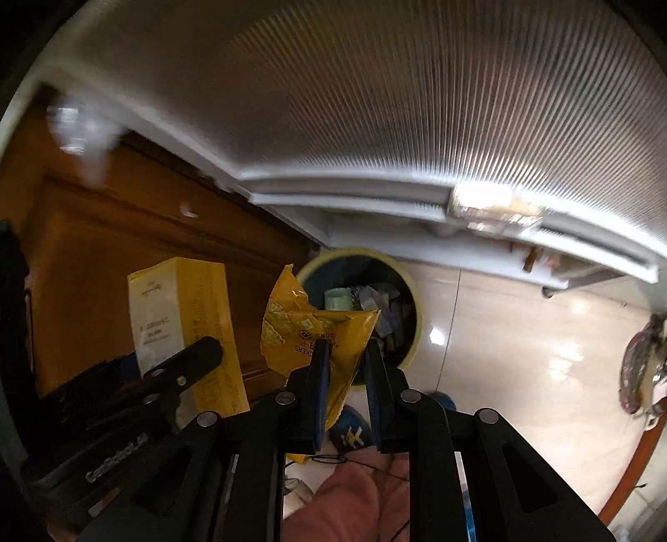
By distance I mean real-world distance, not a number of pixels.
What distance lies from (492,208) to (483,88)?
132 millimetres

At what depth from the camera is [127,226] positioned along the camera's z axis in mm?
211

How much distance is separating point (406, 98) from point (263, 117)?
12.7 centimetres

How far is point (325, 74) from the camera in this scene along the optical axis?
12.9cm

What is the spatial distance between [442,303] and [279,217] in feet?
1.446

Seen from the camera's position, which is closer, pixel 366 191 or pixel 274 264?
pixel 366 191

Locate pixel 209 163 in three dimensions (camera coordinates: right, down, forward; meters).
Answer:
(-0.152, -0.140, 0.242)

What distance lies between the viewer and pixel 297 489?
1.925ft

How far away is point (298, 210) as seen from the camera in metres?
0.440

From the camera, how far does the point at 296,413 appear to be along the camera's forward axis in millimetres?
75

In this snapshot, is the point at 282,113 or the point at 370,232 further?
the point at 370,232

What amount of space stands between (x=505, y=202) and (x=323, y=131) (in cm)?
18.3

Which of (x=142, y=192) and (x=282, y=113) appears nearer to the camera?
(x=282, y=113)

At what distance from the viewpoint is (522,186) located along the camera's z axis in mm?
186

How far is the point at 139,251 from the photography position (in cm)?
23.6

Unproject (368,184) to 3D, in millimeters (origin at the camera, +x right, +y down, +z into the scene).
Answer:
(26, -105, 253)

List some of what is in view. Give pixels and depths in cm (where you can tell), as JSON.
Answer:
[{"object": "white ribbed-glass door", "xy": [396, 104]}, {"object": "crumpled yellow cracker wrapper", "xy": [309, 334], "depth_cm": 12.9}, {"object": "round trash bin", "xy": [411, 292], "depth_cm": 39.0}]

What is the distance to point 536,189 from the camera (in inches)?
7.13
